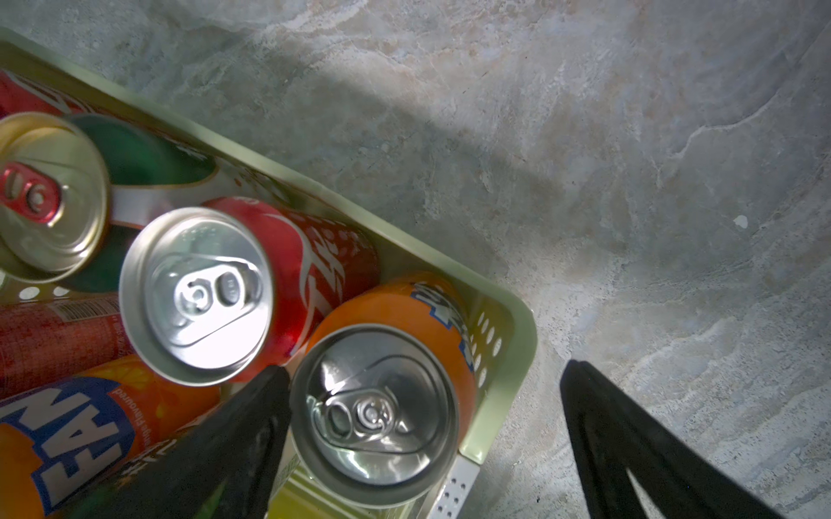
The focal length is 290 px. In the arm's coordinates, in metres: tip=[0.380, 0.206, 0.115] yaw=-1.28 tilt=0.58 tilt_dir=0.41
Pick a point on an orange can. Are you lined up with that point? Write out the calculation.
Orange can: at (372, 405)
Going straight down, the gripper lands at: (436, 425)
Offset right in the picture ~ -0.018 m
Offset up in the picture ~ 0.010 m
Picture right, in the arm's axes = (cos(yaw), sin(yaw)) = (cos(-1.28), sin(-1.28)) = (0.287, -0.958)
Picture up, in the arm's axes = (-sin(yaw), cos(yaw)) = (0.958, 0.287)
Move = offset right * picture right + offset up * picture up = -0.018 * (0.287, -0.958) + 0.010 * (0.958, 0.287) = (0.004, 0.020) m
Target = tip + move = (0.380, 0.206) + (0.004, 0.020) = (0.384, 0.226) m
Distance to move = sqrt(0.004**2 + 0.020**2) = 0.02040 m
Lined up (within 0.02 m)? 0.02040 >= 0.02, so no
